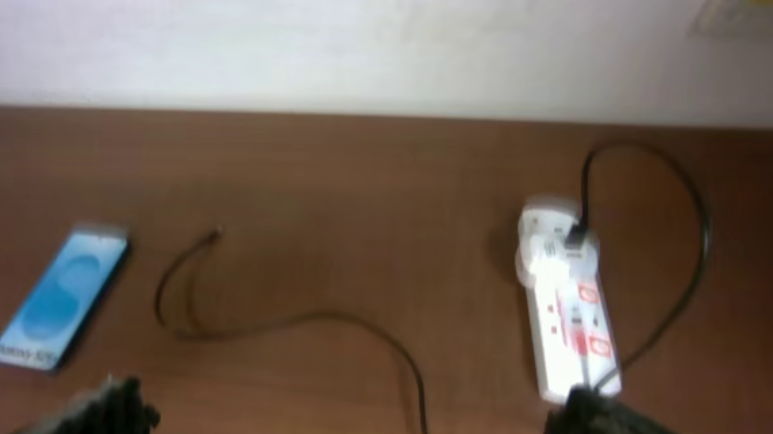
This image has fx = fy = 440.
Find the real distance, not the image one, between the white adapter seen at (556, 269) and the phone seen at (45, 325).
Approx. 49.9cm
